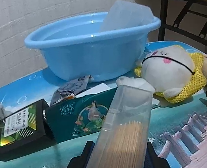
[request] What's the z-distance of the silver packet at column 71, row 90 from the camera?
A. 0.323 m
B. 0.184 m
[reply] B.
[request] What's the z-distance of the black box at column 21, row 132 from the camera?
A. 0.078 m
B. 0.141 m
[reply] B.
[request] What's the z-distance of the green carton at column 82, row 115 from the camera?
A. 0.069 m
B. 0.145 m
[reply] B.
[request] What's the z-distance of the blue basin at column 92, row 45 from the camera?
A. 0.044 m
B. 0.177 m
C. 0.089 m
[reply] B.
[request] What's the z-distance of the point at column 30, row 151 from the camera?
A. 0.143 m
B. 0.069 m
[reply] A.
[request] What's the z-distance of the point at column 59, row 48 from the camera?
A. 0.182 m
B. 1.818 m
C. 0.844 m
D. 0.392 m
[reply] A.
